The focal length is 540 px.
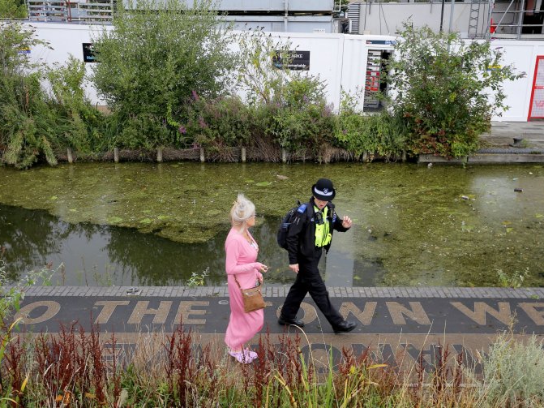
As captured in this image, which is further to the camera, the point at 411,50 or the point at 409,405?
the point at 411,50

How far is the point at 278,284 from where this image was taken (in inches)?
268

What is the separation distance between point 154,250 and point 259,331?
3.50 metres

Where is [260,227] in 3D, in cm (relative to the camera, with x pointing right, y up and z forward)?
(-19, -39, 889)

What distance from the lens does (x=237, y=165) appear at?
13070mm

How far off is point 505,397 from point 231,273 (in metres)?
2.33

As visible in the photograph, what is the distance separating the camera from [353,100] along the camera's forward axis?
15.8m

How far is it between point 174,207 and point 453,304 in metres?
5.51

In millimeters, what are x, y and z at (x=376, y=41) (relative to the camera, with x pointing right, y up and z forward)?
(3100, 4807, 15912)

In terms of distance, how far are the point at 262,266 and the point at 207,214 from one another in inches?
185

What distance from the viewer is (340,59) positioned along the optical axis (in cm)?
1598

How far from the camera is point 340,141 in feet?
42.8

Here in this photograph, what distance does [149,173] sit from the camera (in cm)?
1220

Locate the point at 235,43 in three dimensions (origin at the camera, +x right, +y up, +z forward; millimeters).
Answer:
(-1036, 4560, 15282)

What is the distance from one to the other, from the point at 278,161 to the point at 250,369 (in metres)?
9.49

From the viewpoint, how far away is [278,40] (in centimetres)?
1557

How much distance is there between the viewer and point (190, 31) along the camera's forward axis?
511 inches

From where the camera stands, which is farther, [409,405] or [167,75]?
[167,75]

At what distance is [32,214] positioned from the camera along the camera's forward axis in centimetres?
951

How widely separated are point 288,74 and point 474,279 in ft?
27.6

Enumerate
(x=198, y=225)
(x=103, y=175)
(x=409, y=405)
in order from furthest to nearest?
(x=103, y=175)
(x=198, y=225)
(x=409, y=405)

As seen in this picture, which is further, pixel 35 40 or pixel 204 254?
pixel 35 40

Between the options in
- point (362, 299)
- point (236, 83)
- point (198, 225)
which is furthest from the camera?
point (236, 83)
